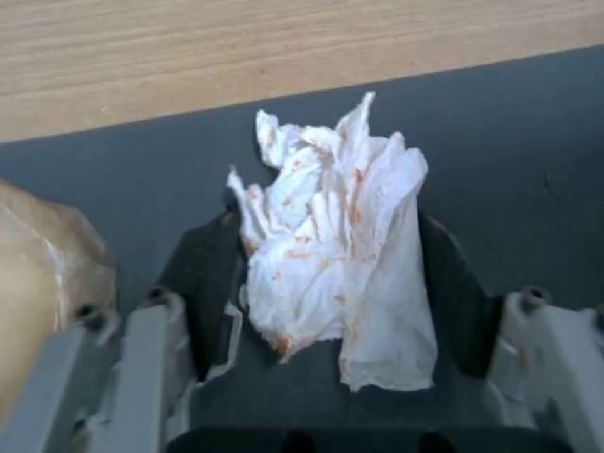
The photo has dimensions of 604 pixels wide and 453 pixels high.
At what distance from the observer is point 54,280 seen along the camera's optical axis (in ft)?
0.295

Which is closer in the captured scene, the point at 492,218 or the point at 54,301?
the point at 54,301

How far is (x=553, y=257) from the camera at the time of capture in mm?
123

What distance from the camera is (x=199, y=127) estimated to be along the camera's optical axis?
0.143 metres

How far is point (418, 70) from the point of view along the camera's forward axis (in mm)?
167

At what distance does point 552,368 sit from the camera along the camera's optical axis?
0.220ft

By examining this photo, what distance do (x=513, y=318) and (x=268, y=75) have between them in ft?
0.438

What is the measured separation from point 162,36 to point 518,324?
191 mm

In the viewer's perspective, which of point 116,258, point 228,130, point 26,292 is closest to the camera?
point 26,292

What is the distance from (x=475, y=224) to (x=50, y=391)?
0.141 metres

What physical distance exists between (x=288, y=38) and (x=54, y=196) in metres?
0.127

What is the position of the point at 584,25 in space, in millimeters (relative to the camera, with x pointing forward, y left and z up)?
(191, -176, 93)

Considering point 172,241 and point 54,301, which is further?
point 172,241

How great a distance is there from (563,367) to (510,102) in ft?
0.427

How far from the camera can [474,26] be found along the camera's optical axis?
0.187 metres

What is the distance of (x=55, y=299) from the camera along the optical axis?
0.089 metres

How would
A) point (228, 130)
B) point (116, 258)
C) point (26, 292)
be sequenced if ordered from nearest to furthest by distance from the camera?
1. point (26, 292)
2. point (116, 258)
3. point (228, 130)

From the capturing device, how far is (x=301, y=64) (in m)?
0.165

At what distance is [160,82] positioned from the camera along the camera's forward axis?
0.155 m

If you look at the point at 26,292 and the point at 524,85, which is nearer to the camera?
the point at 26,292

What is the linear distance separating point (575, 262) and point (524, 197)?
2.7 centimetres

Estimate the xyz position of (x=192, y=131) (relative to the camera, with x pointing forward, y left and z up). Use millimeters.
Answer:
(142, 51, 32)

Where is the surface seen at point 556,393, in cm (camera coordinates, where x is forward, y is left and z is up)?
(6.5, -5.4, -2.7)
